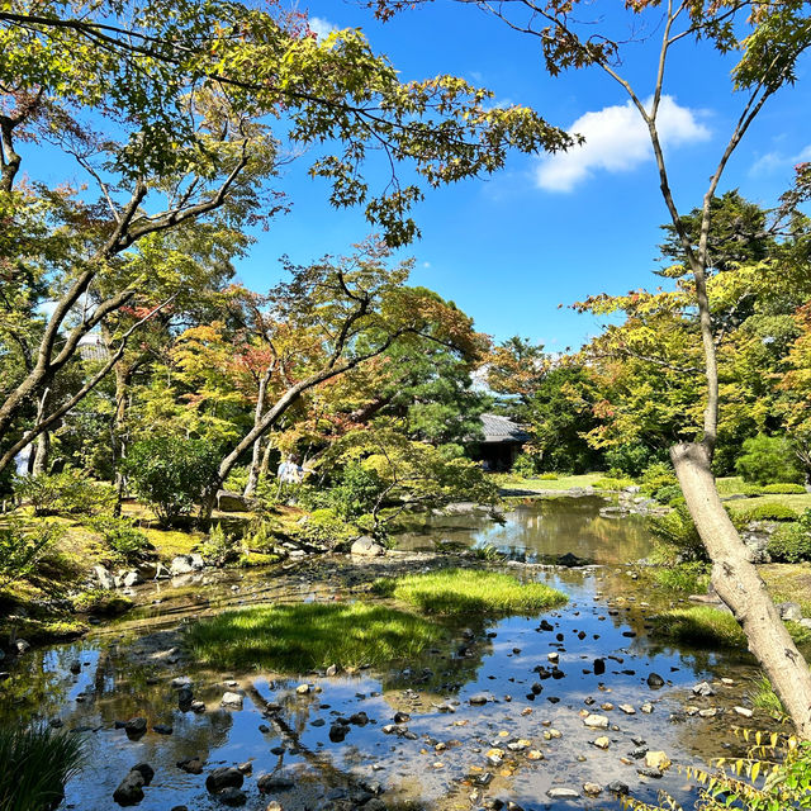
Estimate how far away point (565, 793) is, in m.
3.826
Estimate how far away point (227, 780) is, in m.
3.861
